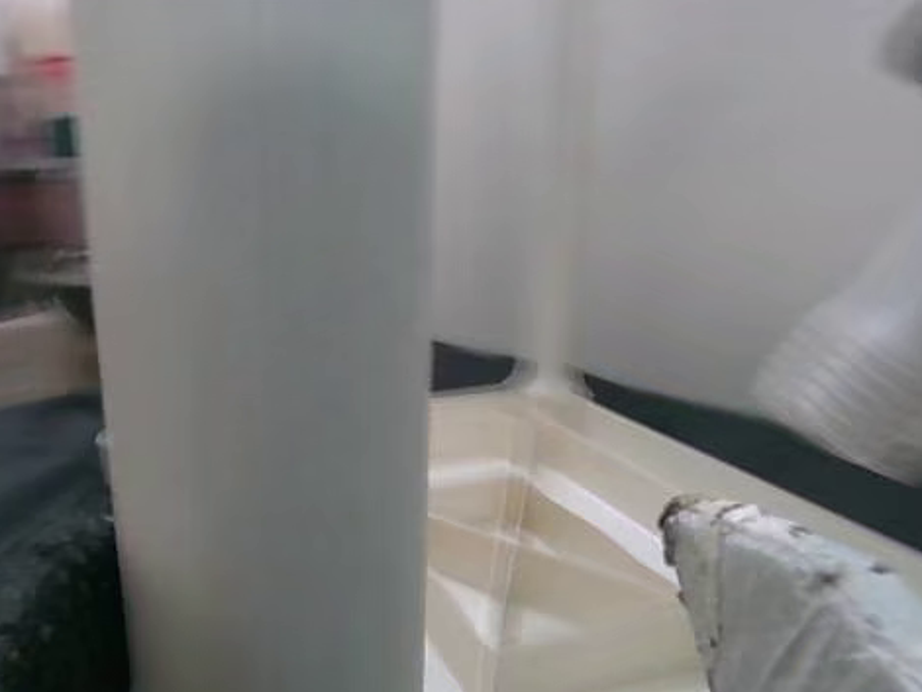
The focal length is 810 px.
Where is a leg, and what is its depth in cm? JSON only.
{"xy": [273, 479], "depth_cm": 7.3}
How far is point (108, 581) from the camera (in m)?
0.080
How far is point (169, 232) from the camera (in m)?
0.069
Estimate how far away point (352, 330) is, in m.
0.073
